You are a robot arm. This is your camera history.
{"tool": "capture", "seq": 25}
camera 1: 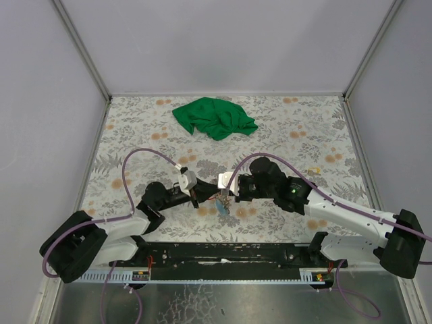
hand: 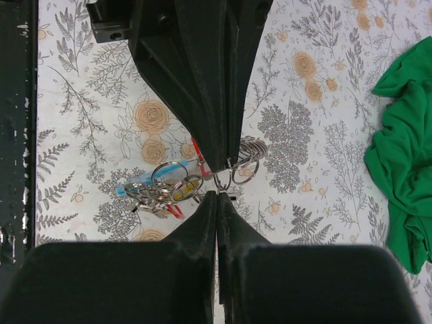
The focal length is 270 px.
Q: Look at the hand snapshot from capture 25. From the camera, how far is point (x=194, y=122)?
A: 14.5 cm.
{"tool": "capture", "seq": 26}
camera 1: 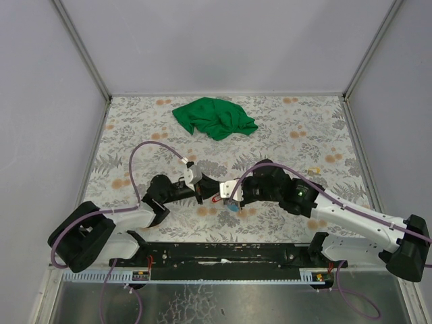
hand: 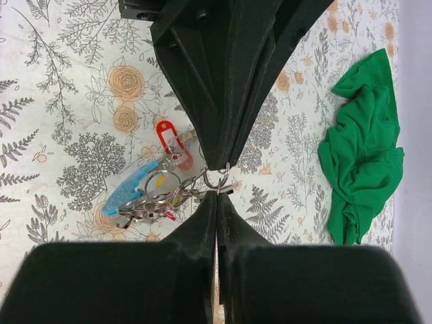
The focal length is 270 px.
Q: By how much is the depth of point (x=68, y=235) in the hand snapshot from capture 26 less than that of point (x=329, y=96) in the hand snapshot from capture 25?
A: 13.2 cm.
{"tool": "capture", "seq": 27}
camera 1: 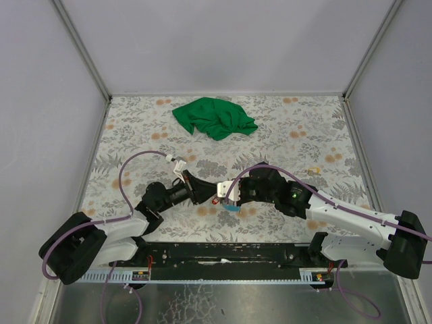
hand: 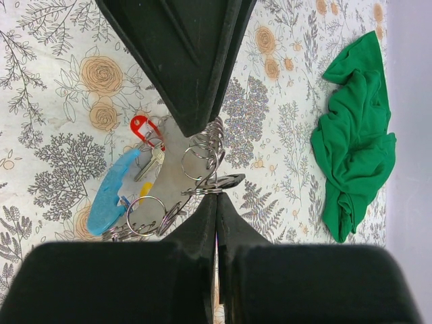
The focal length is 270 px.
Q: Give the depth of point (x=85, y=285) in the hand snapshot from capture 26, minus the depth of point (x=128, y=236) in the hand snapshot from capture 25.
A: -24.8 cm.
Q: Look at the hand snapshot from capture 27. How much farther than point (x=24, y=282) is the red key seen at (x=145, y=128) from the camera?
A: 25.3 cm.
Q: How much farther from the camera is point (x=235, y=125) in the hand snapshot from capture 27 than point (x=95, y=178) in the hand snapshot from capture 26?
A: 7.6 cm.
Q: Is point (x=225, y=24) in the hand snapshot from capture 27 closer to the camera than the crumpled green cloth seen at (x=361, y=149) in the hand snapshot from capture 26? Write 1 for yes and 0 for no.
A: 1
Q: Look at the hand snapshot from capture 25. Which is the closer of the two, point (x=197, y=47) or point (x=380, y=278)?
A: Point (x=380, y=278).
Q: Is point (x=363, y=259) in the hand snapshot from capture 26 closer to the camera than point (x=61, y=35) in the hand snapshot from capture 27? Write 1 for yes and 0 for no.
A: 1
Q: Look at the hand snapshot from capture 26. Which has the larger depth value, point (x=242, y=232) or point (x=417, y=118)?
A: Point (x=417, y=118).
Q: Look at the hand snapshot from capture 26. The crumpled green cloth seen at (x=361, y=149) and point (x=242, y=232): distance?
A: 44.0 cm.
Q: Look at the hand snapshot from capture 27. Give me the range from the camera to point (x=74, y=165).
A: 24.8 cm.
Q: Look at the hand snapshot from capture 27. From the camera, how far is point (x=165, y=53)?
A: 11.6 cm.
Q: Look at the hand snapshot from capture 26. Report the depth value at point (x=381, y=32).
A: 55.5 cm.
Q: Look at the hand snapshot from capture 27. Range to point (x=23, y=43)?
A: 22.6 cm.
